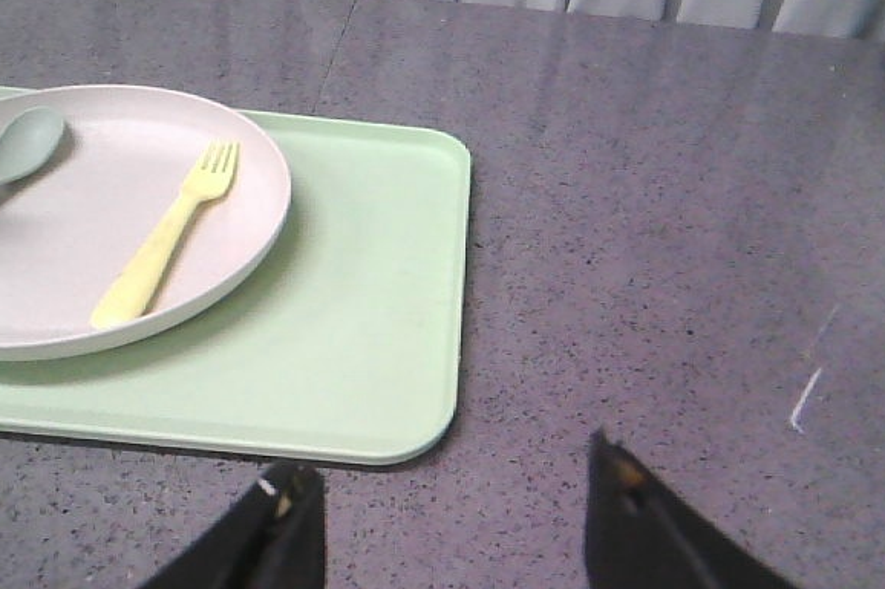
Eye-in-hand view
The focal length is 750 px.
Of the two ends of the x-interval covering the grey-green spoon at pixel 28,144 and the fork at pixel 207,182, which, right or left, is set by the grey-green spoon at pixel 28,144?
Left.

If I drag the grey-green spoon at pixel 28,144 straight toward the fork at pixel 207,182, which way does it move in the image, left or right?
Right.

Hit the plate at pixel 34,266 from its right side, as seen in the image: would it move toward the picture's middle?
No.

